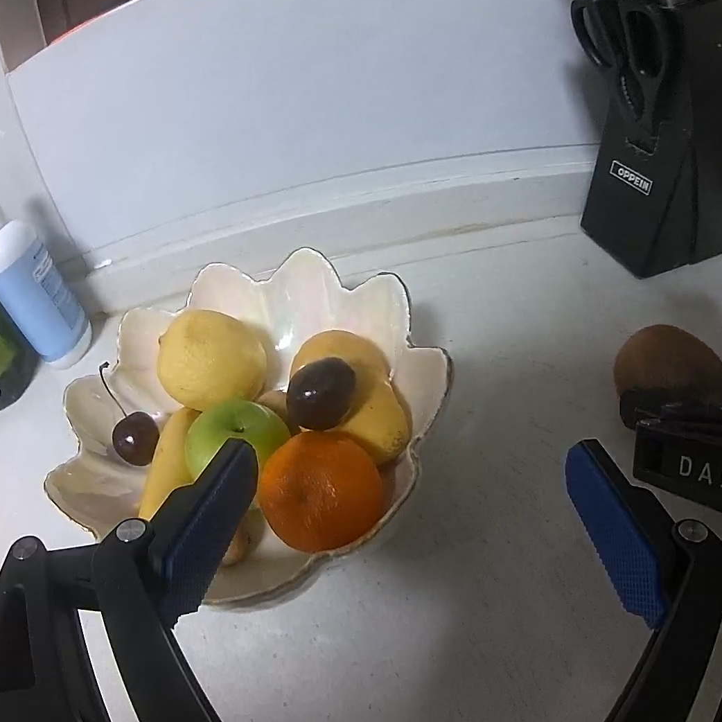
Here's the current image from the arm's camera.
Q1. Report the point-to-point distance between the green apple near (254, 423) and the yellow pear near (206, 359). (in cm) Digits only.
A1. 5

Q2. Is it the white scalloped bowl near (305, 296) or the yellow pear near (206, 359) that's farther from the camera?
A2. white scalloped bowl

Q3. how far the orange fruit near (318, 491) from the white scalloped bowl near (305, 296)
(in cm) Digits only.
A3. 13

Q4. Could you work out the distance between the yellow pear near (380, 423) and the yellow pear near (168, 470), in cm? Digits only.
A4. 10

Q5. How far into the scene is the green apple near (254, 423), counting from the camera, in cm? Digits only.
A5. 17

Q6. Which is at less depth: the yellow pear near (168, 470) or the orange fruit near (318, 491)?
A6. orange fruit

